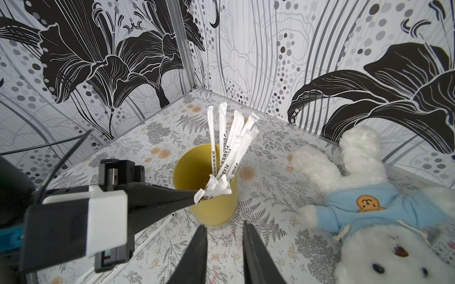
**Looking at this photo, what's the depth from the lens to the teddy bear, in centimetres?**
25.5

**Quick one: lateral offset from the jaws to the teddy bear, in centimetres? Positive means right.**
+24.4

